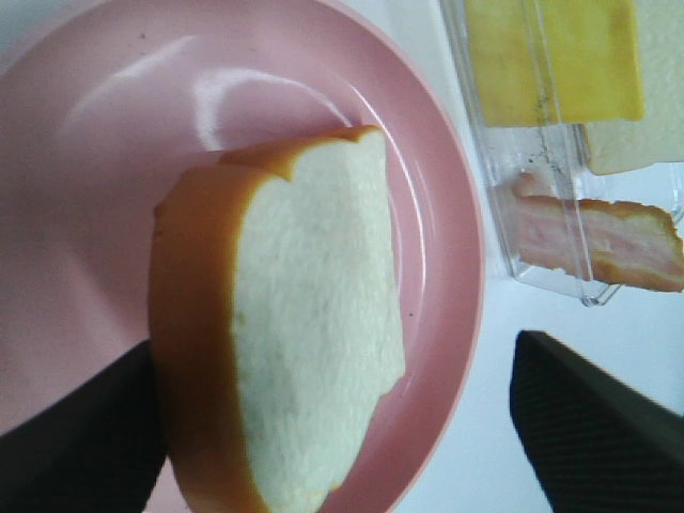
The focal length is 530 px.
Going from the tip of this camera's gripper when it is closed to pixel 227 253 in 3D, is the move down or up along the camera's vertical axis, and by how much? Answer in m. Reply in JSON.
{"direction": "up", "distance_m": 0.028}

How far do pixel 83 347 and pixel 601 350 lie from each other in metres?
0.354

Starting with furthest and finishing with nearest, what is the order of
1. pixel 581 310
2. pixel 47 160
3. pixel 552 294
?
pixel 581 310 → pixel 552 294 → pixel 47 160

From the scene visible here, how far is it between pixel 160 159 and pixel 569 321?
0.967 feet

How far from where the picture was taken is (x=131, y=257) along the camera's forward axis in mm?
172

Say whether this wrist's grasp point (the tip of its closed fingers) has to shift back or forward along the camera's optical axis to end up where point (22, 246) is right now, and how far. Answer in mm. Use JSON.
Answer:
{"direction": "forward", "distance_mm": 30}

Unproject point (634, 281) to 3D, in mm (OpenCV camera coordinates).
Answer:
(135, 22, 245)

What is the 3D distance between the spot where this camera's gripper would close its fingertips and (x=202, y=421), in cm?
3.6

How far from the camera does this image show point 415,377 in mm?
244

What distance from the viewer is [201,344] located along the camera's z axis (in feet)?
0.303

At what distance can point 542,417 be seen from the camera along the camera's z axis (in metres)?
0.105

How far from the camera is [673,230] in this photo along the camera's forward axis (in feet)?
0.724

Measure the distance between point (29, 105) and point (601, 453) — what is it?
156 millimetres

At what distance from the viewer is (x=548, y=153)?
25.5 cm

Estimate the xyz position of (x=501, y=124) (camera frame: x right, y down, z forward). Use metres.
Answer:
(0.083, -0.056, 0.271)

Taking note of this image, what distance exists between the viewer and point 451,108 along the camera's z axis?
0.902 ft

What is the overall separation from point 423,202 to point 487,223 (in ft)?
0.244

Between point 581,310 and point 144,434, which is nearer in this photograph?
point 144,434

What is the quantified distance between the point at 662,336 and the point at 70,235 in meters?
0.471

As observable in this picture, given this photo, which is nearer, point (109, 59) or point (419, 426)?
point (109, 59)

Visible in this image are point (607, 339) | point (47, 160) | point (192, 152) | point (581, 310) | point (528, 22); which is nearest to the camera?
point (47, 160)

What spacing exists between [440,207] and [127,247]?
135 millimetres

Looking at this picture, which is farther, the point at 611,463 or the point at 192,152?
the point at 192,152

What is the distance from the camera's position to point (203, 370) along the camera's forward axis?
93 millimetres

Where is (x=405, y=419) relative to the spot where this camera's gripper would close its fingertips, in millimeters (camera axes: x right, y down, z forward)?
(29, 52, 117)

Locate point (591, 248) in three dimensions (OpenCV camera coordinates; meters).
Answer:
(0.122, 0.007, 0.258)

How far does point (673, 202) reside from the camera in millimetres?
348
